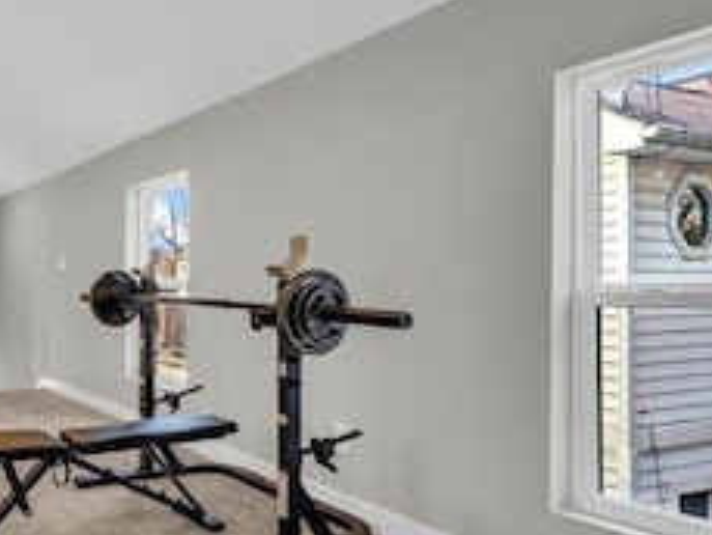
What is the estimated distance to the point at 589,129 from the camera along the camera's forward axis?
2.88 meters

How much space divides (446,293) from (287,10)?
4.68 feet

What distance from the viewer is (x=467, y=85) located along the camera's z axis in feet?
10.2

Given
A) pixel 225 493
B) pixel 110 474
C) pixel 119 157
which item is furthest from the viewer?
pixel 119 157

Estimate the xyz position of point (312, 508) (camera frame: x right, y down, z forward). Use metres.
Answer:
(-0.21, 0.96, 3.09)

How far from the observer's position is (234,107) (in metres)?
4.32

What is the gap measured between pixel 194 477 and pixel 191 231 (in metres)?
1.54

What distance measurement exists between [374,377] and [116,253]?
302 cm

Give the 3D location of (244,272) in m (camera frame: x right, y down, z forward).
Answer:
(-0.67, 0.03, 4.25)

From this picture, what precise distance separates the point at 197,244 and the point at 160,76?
105 centimetres

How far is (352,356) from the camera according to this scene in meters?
3.57

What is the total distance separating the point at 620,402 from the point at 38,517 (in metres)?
2.32

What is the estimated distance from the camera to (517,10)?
294 cm

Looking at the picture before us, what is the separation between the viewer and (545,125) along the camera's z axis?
9.42 ft

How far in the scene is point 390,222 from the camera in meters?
3.39

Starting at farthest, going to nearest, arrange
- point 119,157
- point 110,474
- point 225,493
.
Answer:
point 119,157 → point 225,493 → point 110,474

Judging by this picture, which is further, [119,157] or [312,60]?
[119,157]

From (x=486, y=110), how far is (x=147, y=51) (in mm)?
2051

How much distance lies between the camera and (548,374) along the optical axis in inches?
112

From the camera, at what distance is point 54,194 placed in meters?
6.73

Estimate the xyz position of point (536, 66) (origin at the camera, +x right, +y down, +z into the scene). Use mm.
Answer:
(536, -678, 2892)

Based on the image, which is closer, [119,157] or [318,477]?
[318,477]
